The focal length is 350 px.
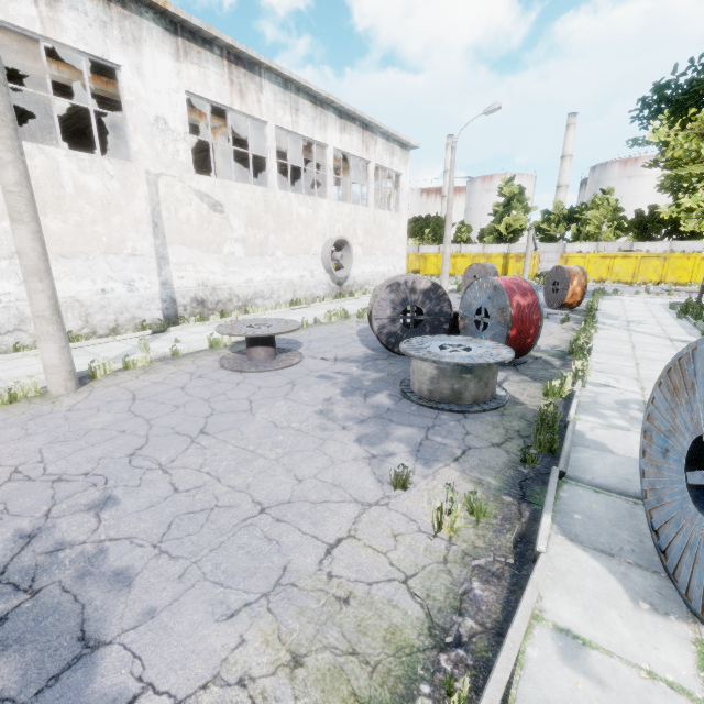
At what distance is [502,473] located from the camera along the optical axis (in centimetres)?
435

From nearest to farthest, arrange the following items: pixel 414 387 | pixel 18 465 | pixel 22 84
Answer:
pixel 18 465 < pixel 414 387 < pixel 22 84

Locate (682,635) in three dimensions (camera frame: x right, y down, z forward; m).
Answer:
(2.35, 2.02, 2.51)

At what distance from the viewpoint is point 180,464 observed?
4531 millimetres

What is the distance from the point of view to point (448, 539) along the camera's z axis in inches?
132

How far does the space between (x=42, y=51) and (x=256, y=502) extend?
13.0 m

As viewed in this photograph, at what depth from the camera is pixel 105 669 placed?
7.55ft

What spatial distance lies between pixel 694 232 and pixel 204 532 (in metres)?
49.5

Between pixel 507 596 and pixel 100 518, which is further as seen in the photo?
pixel 100 518

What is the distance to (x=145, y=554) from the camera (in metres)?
3.17

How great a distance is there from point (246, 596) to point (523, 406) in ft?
17.4

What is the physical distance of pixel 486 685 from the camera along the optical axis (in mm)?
2100

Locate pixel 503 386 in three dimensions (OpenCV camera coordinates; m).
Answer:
(3.09, 0.71, 7.19)

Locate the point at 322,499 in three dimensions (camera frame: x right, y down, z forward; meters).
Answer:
(-0.32, 1.63, 3.88)

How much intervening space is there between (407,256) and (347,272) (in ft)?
81.8

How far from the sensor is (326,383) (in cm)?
737

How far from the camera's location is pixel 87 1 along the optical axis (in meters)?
9.66

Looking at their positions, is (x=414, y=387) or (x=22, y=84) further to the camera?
(x=22, y=84)

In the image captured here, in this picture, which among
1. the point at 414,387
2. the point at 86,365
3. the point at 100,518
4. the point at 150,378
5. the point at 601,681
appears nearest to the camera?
the point at 601,681

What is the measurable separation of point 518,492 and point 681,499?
4.70 ft

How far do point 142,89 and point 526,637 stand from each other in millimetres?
15460

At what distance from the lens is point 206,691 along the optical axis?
219cm

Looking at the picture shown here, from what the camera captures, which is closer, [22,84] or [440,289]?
[440,289]
